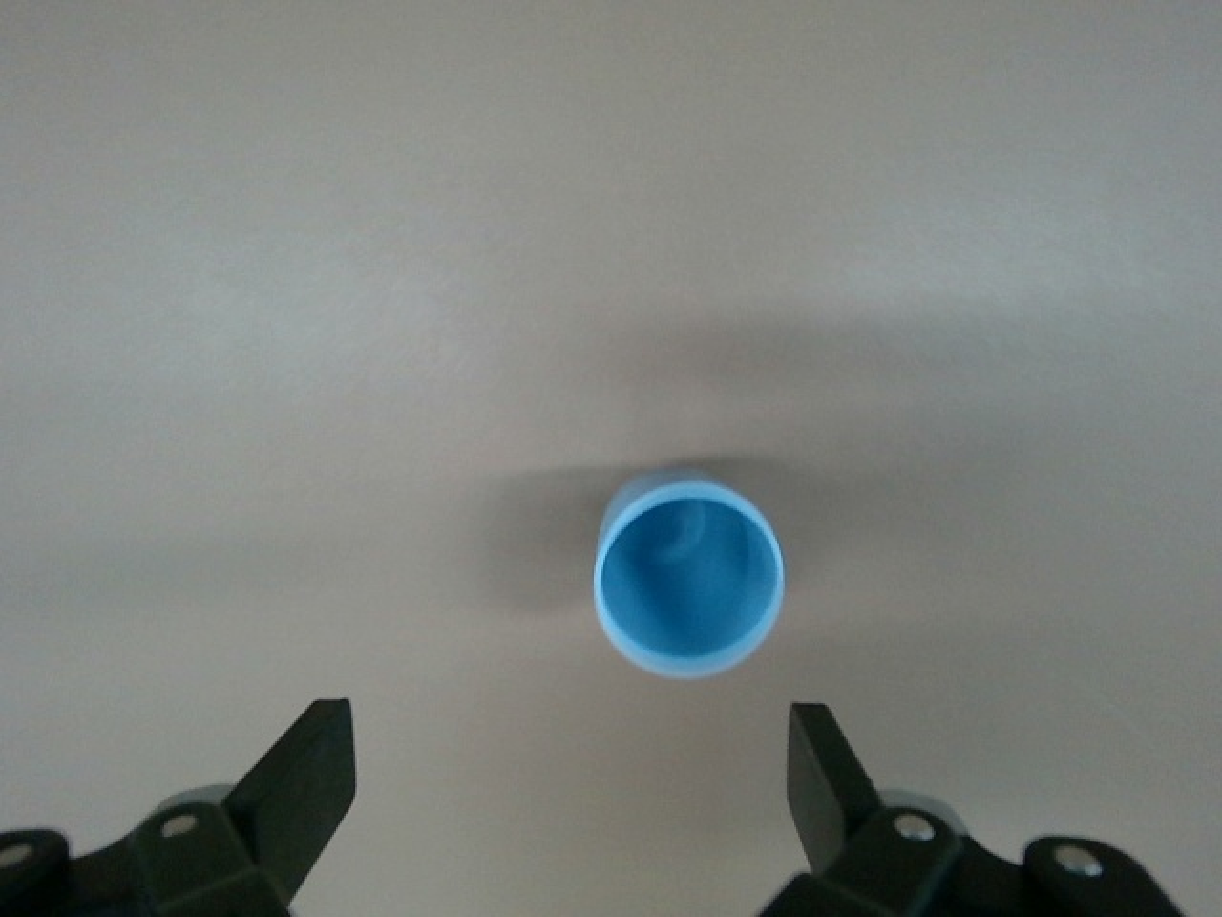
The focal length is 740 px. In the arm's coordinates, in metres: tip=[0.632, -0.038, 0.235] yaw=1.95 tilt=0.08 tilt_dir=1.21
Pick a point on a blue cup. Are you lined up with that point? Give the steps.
Blue cup: at (688, 577)
Spot straight below the gripper: (571, 522)
Offset right in the picture ≈ 0.059 m
Offset up in the picture ≈ -0.027 m
Picture right, in the arm's axes = (cos(yaw), sin(yaw)) = (cos(1.95), sin(1.95)) = (-0.370, 0.929)
Picture up, in the arm's axes = (-sin(yaw), cos(yaw)) = (-0.929, -0.370)
Move = offset right × picture right + offset up × picture up = 0.059 × (-0.370, 0.929) + (-0.027) × (-0.929, -0.370) = (0.003, 0.065) m
Target = tip + move = (0.632, -0.038) + (0.003, 0.065) = (0.635, 0.027) m
Length of the move = √(0.003² + 0.065²) = 0.065 m
Lined up (within 0.02 m)? 0.065 ≥ 0.02, so no
